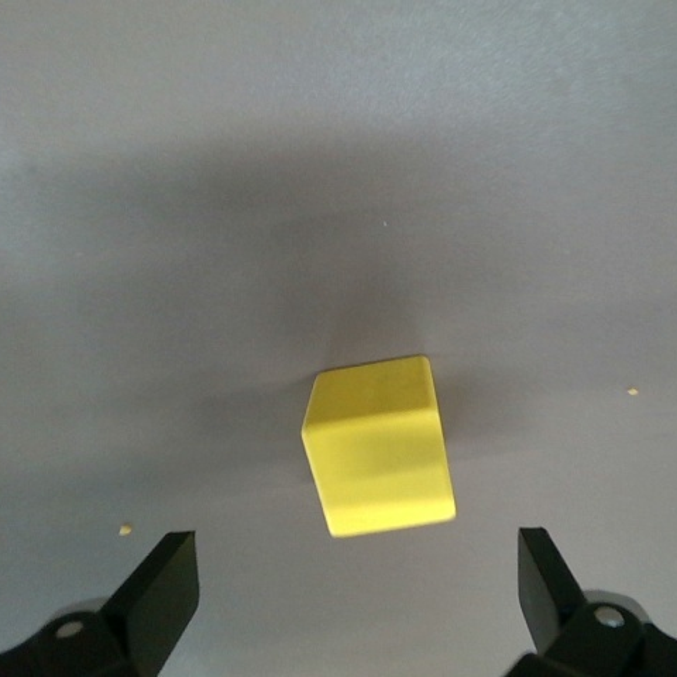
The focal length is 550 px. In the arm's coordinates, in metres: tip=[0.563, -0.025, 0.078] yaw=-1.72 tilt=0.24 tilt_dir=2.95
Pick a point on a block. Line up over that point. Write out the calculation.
Block: at (380, 447)
Going straight down, the gripper lands at: (364, 469)
Offset right in the image ≈ 0.006 m
Offset up in the image ≈ 0.009 m
Image right, in the arm's axes = (cos(yaw), sin(yaw)) = (cos(-1.72), sin(-1.72)) = (-0.149, -0.989)
Image up, in the arm's axes = (-sin(yaw), cos(yaw)) = (0.989, -0.149)
Move = offset right * image right + offset up * image up = 0.006 * (-0.149, -0.989) + 0.009 * (0.989, -0.149) = (0.008, -0.007) m
Goal = tip + move = (0.563, -0.025) + (0.008, -0.007) = (0.571, -0.032) m
Distance to move = sqrt(0.008^2 + (-0.007)^2) = 0.011 m
Lined up before the move (within 0.02 m)? 0.011 < 0.02, so yes
